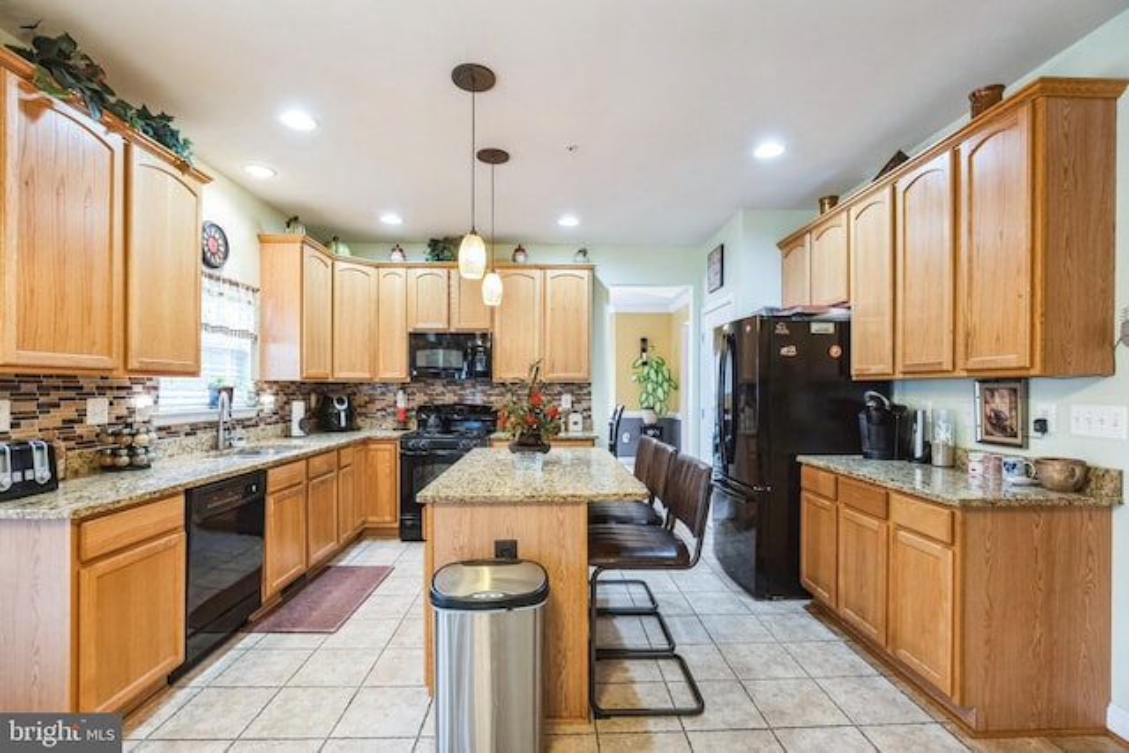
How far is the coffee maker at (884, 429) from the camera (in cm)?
278.7
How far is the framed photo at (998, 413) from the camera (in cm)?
231.8
